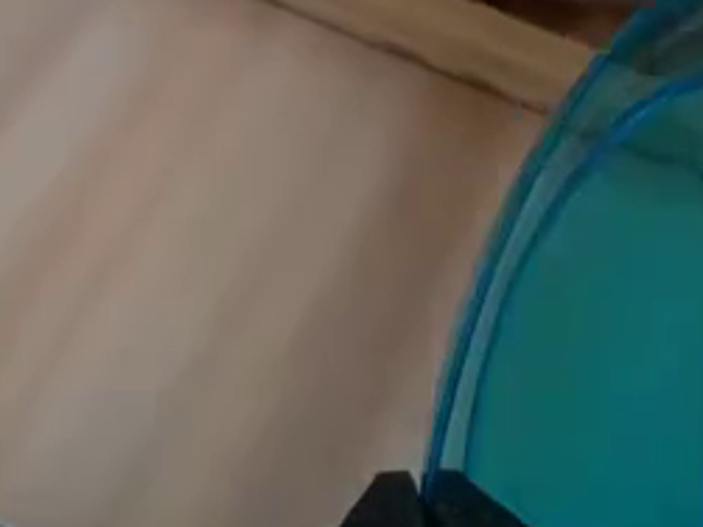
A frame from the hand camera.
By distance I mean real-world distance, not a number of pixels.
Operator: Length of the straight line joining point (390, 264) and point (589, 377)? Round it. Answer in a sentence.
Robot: The direct distance between point (390, 264) and point (589, 377) works out to 15 cm.
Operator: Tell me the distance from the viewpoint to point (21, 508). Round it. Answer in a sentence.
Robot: The camera sees point (21, 508) at a depth of 22 cm.
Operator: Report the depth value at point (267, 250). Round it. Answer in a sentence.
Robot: The camera sees point (267, 250) at a depth of 27 cm.
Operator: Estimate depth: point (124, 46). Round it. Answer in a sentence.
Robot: Along the camera's viewing axis, point (124, 46) is 31 cm out.
